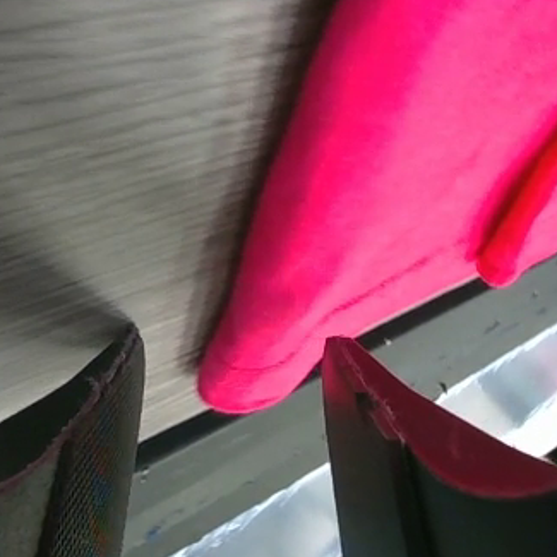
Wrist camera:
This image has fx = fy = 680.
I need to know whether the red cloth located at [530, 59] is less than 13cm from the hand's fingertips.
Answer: Yes.
